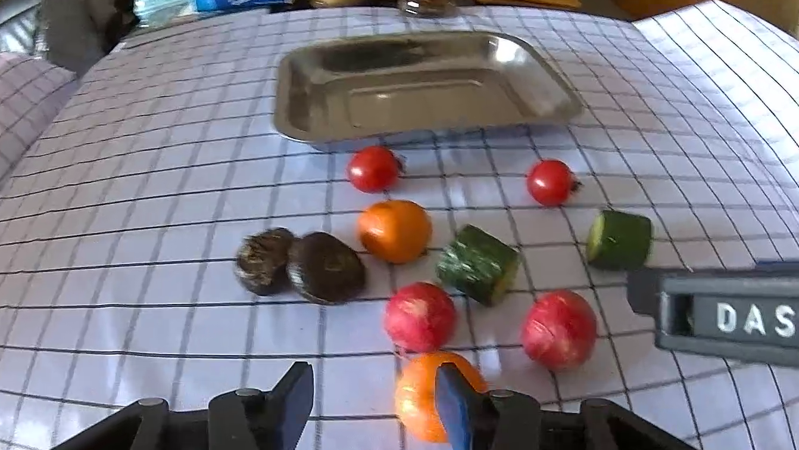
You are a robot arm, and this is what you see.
Based on the image, is the dark brown round fruit at pixel [324, 269] more than 80 millimeters across?
(A) No
(B) Yes
Answer:
A
Does the steel tray at pixel [446, 80] need to move down or up in the image so that it reaches the dark brown round fruit at pixel [324, 269]?
(A) up
(B) down
Answer:
B
When the dark brown round fruit at pixel [324, 269] is moved to the steel tray at pixel [446, 80], does it go right or left in the photo?
(A) right
(B) left
Answer:
A
When the steel tray at pixel [446, 80] is the comparison point, does the dark brown round fruit at pixel [324, 269] sit farther from the camera or closer to it?
(A) farther
(B) closer
Answer:
B
